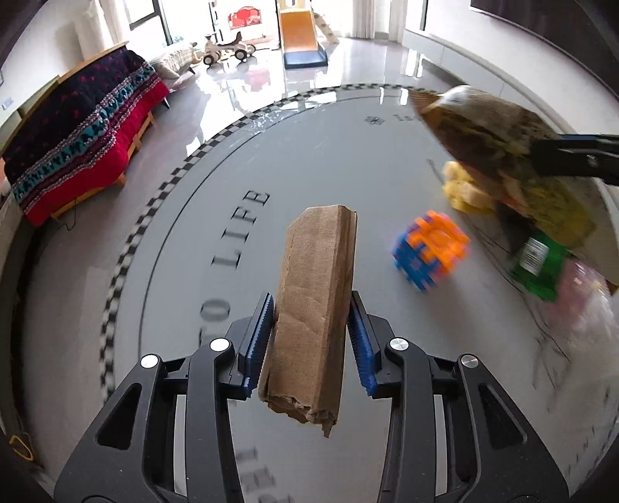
**Question:** Are the camera and the spot at 361,359 more than 0.13m apart?
**Answer:** no

**Question:** Compare the depth of the spot at 477,169 and the spot at 339,182; which is closer to the camera? Reply in plain English.
**Answer:** In the comparison between the spot at 477,169 and the spot at 339,182, the closer to the camera is the spot at 477,169.

**Question:** What's the z-distance of the spot at 265,64 from the camera, in m? Reply in plain English.
**Answer:** The depth of the spot at 265,64 is 1.640m.

**Question:** the depth at the spot at 499,323, in m? Reply in plain English.
**Answer:** The depth at the spot at 499,323 is 0.142m.

**Question:** Measured from the camera, is the spot at 262,103 farther than the spot at 270,206?
**Answer:** yes

